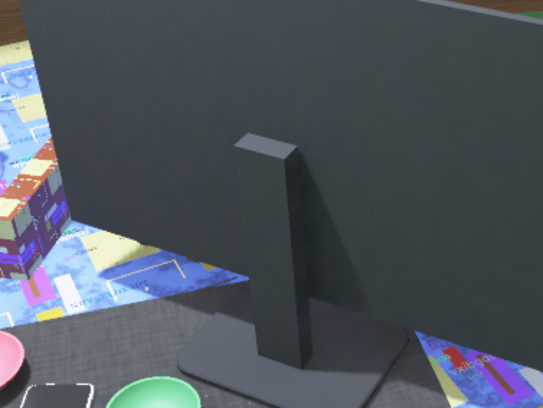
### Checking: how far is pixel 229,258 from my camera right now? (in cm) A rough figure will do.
Pixel 229,258 sits about 112 cm away.

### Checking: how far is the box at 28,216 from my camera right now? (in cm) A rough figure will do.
The box at 28,216 sits about 128 cm away.

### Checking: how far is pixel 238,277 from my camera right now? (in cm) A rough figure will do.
Pixel 238,277 sits about 127 cm away.

